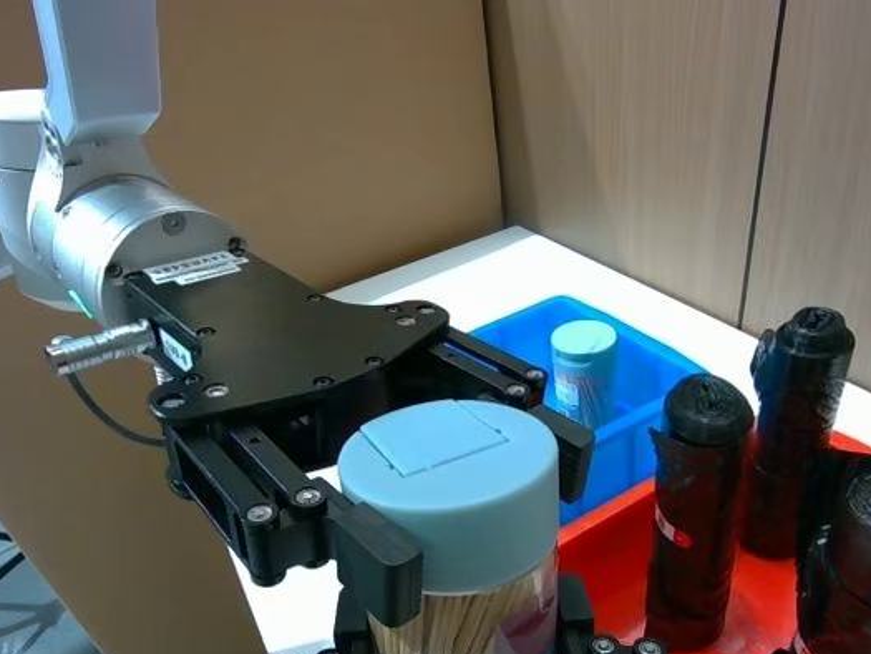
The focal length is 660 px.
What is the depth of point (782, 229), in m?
0.54
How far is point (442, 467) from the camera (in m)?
0.13
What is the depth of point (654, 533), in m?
0.34
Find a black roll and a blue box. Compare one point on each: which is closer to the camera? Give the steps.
Black roll: at (707, 419), depth ≈ 27.9 cm
Blue box: at (652, 366), depth ≈ 49.7 cm
Compare the depths: 27.9 < 49.7
Answer: black roll
